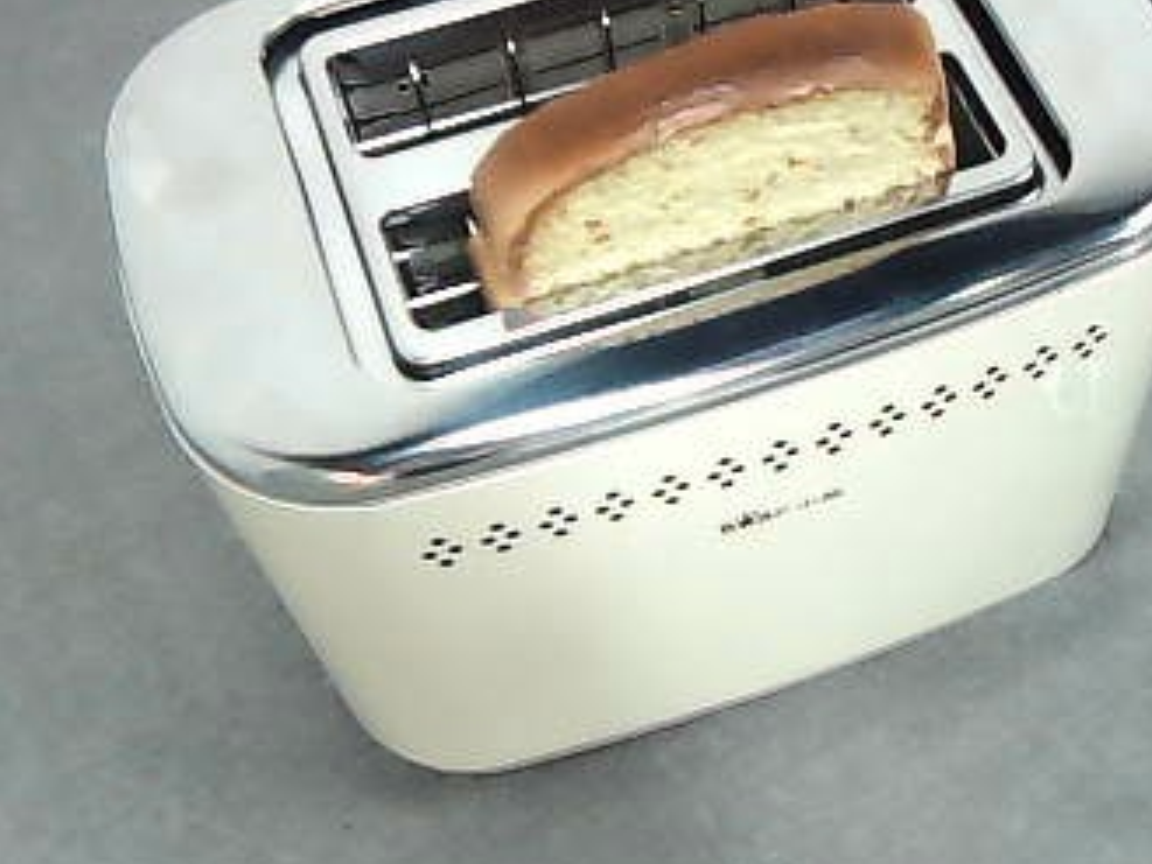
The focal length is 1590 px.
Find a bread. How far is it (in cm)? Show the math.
Position in the image: (772, 131)
Edge pixels: (478, 227), (939, 73)
Size in the image = √((939 - 478)² + (227 - 73)²) = 486 px
True size ≈ 9.7 cm
Distance = focal length · true size / size in the image = 1590 · 9.7 / 486 = 31.7 cm
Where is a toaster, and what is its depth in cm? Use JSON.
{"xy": [586, 526], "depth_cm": 35.6}
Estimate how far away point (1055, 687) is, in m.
0.490
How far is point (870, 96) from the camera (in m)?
0.316
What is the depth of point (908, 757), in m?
0.482
